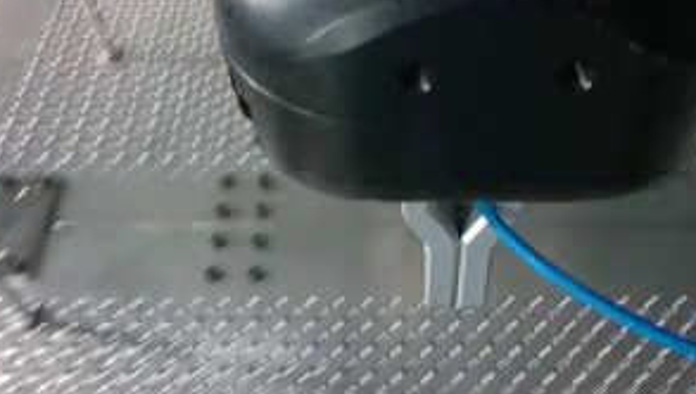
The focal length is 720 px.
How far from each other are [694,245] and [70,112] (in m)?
0.520

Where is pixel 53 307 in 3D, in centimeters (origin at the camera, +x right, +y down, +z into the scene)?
(-20.5, 7.8, 51.7)

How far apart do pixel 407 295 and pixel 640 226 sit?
0.187 metres

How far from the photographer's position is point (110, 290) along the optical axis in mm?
524

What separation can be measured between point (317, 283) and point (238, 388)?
94 millimetres

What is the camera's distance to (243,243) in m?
0.545

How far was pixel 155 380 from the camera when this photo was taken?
47.5cm

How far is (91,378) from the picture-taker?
479mm

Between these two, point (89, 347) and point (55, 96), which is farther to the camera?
point (55, 96)

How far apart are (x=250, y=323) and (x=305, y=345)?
42mm

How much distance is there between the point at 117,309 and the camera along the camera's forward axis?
0.514 meters

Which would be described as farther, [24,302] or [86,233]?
[86,233]

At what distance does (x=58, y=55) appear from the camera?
695 millimetres

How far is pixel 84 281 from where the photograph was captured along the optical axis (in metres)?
0.531

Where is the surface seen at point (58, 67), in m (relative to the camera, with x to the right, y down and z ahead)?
(-0.259, -0.115, 0.683)

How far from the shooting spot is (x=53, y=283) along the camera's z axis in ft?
1.742

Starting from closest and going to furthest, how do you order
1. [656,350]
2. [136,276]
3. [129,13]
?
[656,350]
[136,276]
[129,13]

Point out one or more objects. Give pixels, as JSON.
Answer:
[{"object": "blue cable", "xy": [652, 331]}]
